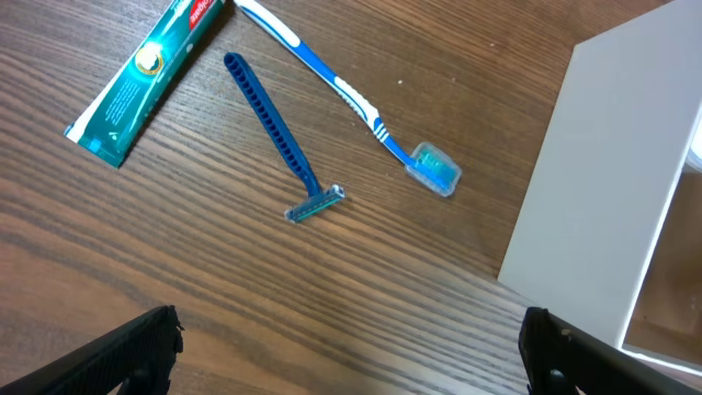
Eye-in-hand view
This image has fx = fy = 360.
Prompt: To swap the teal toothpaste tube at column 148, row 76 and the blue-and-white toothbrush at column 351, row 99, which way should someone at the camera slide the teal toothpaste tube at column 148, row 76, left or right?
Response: Right

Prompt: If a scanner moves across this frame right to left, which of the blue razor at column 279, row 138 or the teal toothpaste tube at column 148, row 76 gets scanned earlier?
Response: The blue razor

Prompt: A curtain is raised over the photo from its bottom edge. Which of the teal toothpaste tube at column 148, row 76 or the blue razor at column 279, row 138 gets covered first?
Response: The blue razor

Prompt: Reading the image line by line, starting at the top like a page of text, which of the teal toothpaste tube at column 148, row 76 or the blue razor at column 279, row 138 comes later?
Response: The blue razor

